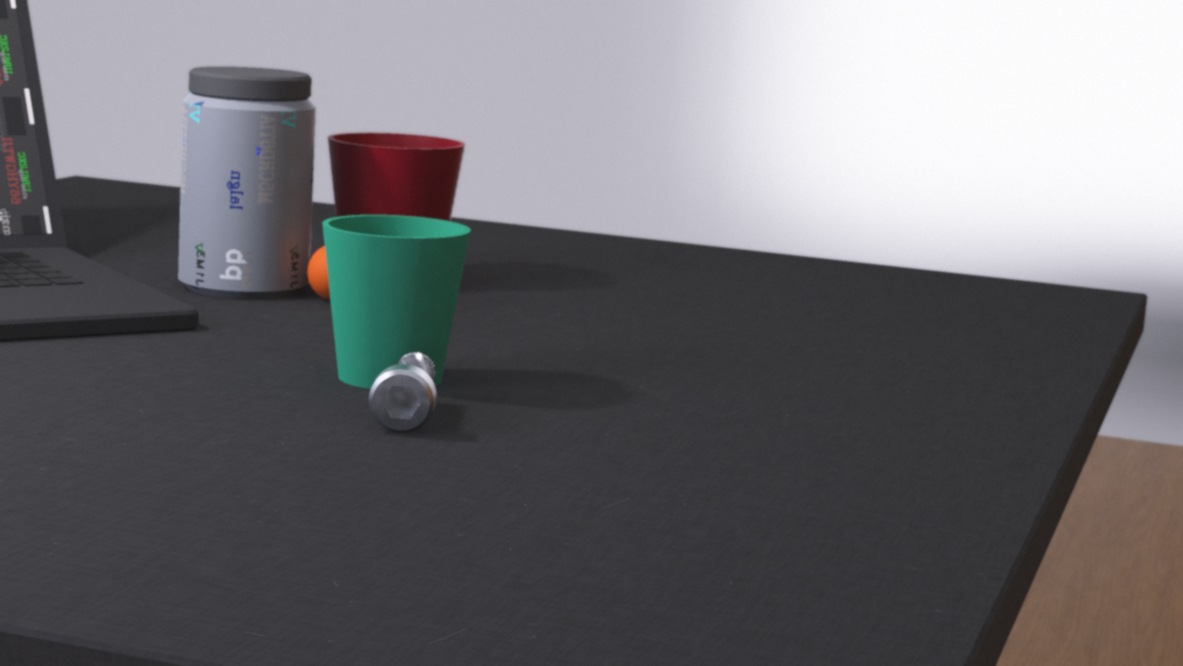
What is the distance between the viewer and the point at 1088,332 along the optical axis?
54.34 inches

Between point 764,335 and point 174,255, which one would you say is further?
point 174,255

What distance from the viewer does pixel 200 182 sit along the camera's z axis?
1298 mm

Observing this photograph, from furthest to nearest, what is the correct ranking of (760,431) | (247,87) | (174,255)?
1. (174,255)
2. (247,87)
3. (760,431)

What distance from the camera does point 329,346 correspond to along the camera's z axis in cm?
119.0

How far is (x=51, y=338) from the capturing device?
1.162 meters

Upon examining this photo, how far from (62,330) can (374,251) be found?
0.208m

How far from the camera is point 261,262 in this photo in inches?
51.33

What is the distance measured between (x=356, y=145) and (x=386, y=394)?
370mm

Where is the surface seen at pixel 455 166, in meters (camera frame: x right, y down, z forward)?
(-0.088, -0.107, 1.367)

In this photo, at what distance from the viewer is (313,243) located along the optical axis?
1538 millimetres

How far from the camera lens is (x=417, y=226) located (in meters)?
1.136

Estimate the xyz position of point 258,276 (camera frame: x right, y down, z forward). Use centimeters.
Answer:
(-20.4, -3.5, 130.5)

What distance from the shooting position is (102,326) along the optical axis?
1175 millimetres

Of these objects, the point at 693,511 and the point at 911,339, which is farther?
the point at 911,339

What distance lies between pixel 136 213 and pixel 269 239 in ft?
1.181

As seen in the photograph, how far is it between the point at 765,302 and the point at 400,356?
0.393 meters

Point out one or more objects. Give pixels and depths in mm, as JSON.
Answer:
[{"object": "jar", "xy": [247, 182], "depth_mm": 1291}, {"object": "bolt", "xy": [404, 395], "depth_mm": 1006}]
